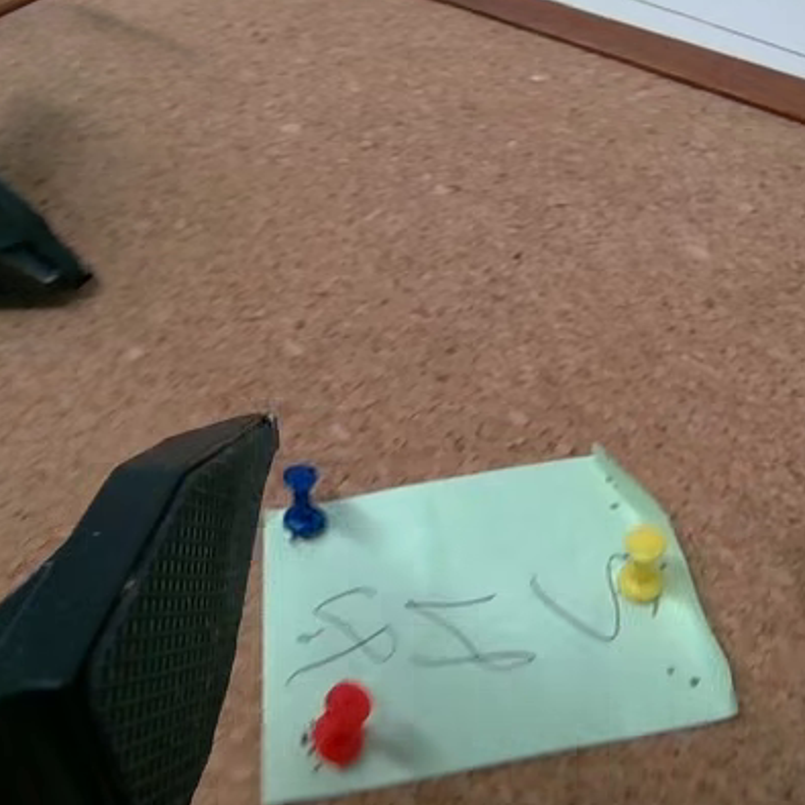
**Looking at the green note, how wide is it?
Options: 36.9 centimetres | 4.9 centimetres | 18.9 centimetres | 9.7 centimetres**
4.9 centimetres

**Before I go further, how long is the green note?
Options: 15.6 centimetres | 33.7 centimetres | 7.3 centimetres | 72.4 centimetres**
7.3 centimetres

